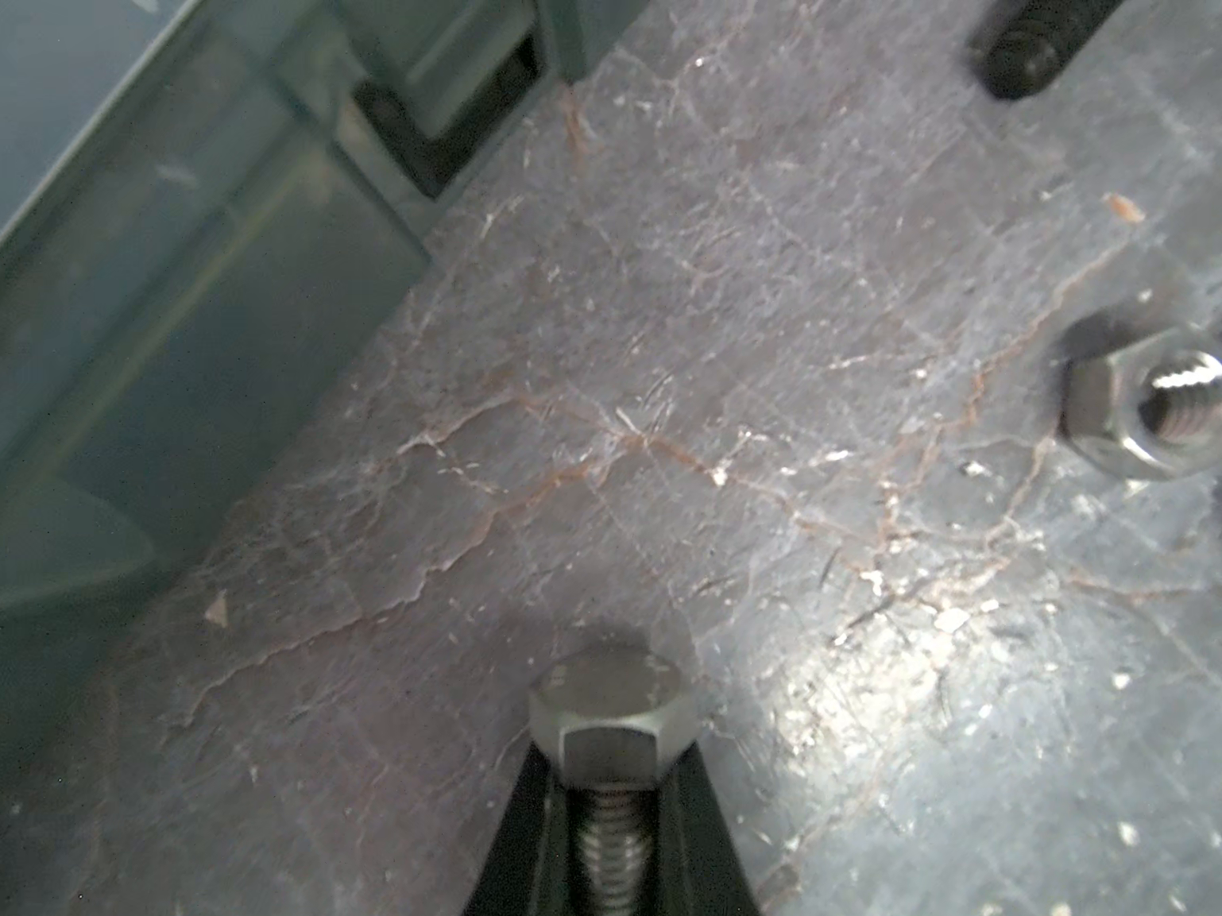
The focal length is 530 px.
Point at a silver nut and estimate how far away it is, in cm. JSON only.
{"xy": [1155, 405], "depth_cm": 9.3}
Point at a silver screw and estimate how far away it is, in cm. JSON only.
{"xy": [631, 720], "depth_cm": 7.4}
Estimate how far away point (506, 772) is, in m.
0.099
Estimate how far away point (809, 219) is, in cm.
9.8
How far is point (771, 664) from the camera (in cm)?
9.8
